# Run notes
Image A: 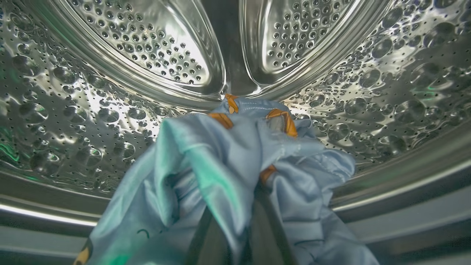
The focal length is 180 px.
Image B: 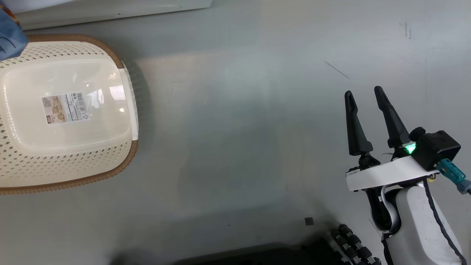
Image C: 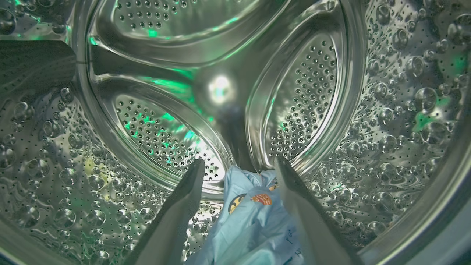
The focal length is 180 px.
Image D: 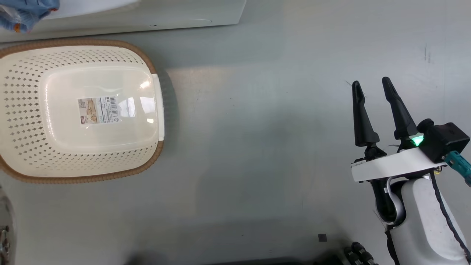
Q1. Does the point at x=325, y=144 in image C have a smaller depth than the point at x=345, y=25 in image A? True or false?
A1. false

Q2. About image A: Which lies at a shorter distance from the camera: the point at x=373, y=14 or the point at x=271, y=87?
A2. the point at x=373, y=14

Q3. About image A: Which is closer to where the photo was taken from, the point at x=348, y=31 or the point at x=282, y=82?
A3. the point at x=348, y=31

